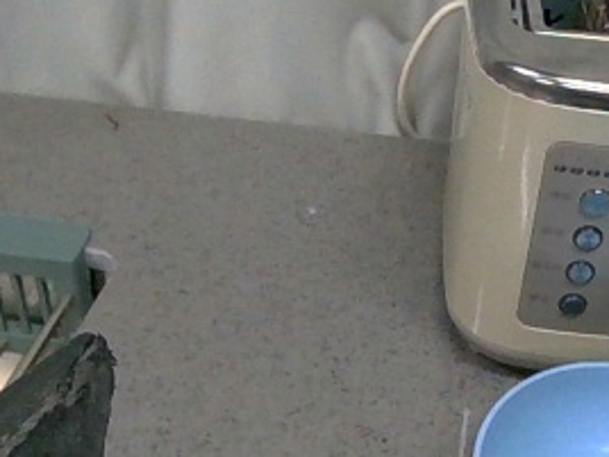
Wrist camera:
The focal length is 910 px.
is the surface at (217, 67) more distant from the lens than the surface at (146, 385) yes
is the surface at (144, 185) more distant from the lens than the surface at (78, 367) yes
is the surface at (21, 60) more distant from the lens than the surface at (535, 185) yes
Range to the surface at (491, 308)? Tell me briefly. I'd estimate 45.5 centimeters.
